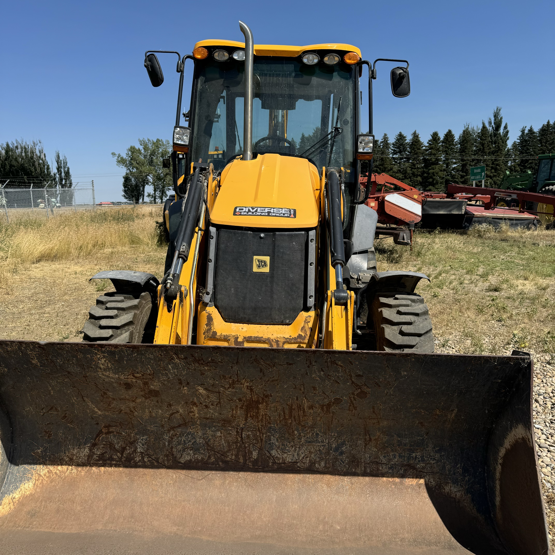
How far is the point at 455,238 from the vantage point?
1570 centimetres

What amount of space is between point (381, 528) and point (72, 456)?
5.62 feet

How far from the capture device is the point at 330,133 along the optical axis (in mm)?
4711

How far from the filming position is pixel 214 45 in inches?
182

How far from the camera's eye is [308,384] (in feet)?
8.68

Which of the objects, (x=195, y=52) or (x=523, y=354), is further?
(x=195, y=52)

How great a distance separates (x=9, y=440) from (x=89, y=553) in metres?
0.86

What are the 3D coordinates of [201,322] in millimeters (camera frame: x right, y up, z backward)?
(-534, -320, -3506)

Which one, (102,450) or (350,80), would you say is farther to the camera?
(350,80)

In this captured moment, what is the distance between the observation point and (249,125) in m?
3.71

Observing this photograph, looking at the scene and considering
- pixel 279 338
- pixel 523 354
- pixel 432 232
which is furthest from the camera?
pixel 432 232

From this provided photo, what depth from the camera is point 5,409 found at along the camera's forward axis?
280 centimetres

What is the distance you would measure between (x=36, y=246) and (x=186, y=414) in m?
10.7

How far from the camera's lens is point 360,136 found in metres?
4.55

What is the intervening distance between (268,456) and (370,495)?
572 mm

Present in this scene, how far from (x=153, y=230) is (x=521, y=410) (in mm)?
15216

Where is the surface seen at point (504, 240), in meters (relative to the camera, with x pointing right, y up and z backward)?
(7.27, 1.20, -15.92)

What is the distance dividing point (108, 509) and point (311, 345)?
5.26 feet

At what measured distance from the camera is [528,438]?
2.32 meters

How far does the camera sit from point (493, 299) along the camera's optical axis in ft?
26.2

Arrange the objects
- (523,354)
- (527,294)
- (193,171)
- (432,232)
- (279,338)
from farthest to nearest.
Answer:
(432,232), (527,294), (193,171), (279,338), (523,354)

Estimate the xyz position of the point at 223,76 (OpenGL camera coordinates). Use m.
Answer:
(-0.52, 1.91, -4.73)
